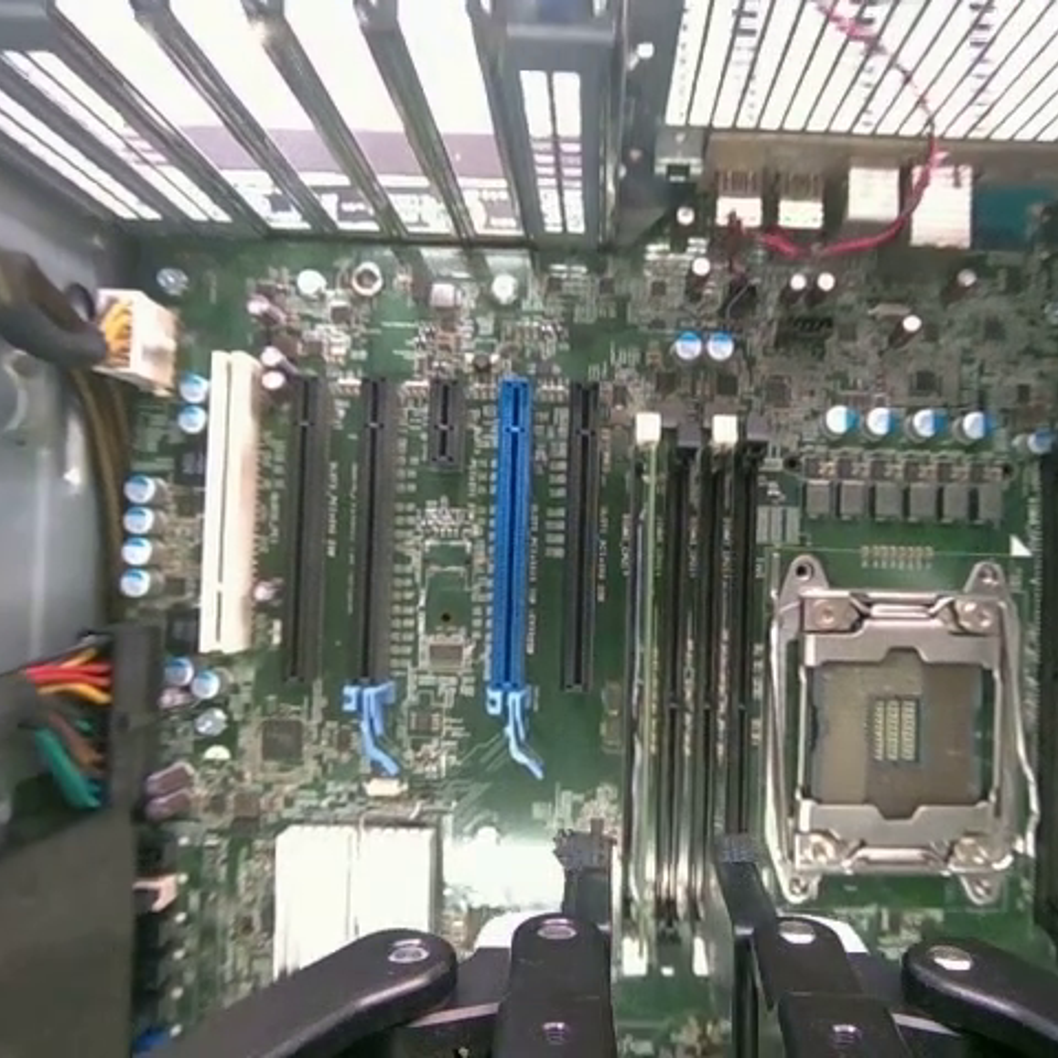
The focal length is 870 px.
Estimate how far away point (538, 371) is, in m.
0.267
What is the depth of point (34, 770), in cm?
22.8
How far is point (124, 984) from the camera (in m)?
0.231
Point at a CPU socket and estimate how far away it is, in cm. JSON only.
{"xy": [898, 772], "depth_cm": 26.3}
